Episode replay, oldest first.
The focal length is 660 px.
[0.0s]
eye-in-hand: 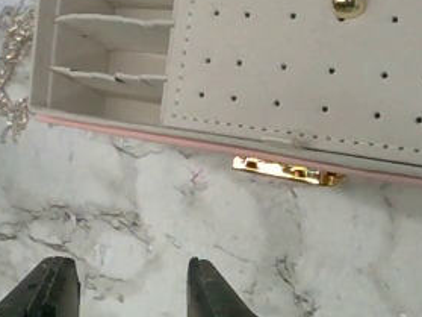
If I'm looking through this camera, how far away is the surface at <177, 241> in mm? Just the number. 333
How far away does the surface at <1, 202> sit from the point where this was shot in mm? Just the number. 404
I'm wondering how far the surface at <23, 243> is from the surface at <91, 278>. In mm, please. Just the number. 58
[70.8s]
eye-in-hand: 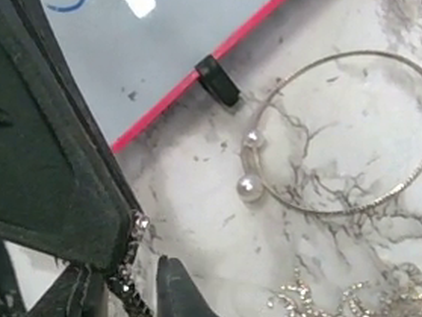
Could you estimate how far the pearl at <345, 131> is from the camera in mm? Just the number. 376
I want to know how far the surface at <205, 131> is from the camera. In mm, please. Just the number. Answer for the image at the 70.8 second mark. 427
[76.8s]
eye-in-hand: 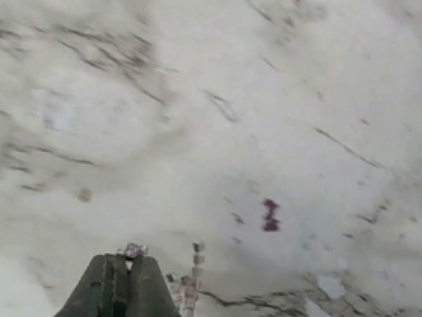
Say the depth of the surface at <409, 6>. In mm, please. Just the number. 163
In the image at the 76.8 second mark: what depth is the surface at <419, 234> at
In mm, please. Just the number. 177
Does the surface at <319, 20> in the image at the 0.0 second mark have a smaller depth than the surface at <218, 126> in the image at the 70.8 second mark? Yep.
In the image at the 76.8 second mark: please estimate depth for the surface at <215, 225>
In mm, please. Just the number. 185
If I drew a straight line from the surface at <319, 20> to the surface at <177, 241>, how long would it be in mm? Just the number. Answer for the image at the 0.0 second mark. 157
